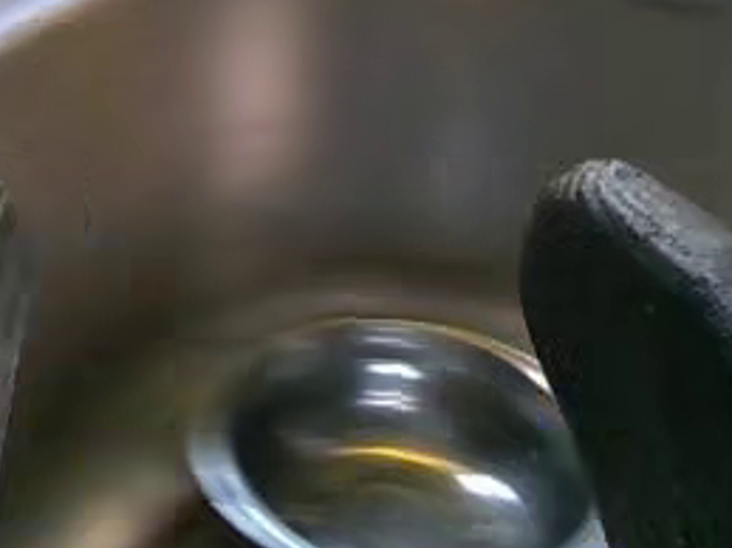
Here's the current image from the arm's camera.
Looking at this photo, what's the depth of pixel <411, 351>? Tell me briefly.
Answer:
Somewhere near 52.0 cm.
Determine whether pixel <377, 272> is positioned farther from the camera than pixel <213, 456>. (yes/no)
Answer:
yes
What depth would a depth sensor at the camera report for pixel <275, 453>? Tell me briefly.
Answer:
That's 47.9 cm.
